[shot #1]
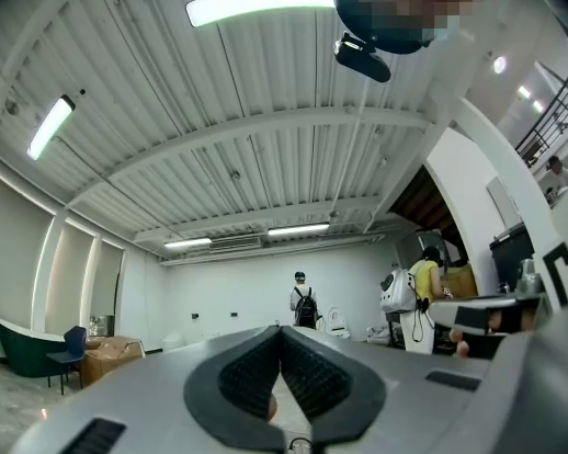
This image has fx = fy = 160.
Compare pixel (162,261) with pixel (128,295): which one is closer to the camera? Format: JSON {"answer": "pixel (128,295)"}
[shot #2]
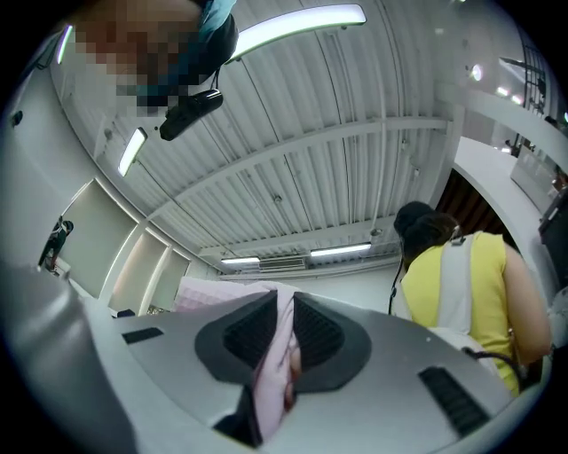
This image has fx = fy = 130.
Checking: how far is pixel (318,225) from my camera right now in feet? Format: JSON {"answer_ft": 8.3}
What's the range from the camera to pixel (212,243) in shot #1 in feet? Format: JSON {"answer_ft": 12.4}
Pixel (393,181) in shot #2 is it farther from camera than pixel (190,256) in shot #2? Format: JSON {"answer": false}
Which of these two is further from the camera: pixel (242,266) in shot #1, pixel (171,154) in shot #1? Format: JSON {"answer": "pixel (242,266) in shot #1"}
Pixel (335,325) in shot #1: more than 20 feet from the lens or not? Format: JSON {"answer": false}
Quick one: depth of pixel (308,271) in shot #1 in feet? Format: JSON {"answer_ft": 13.4}
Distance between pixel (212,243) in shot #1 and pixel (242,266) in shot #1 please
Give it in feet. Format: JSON {"answer_ft": 3.5}
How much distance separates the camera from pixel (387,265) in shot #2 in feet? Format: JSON {"answer_ft": 9.9}
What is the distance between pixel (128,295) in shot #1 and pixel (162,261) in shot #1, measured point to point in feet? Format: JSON {"answer_ft": 4.8}
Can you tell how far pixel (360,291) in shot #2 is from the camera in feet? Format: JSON {"answer_ft": 9.7}
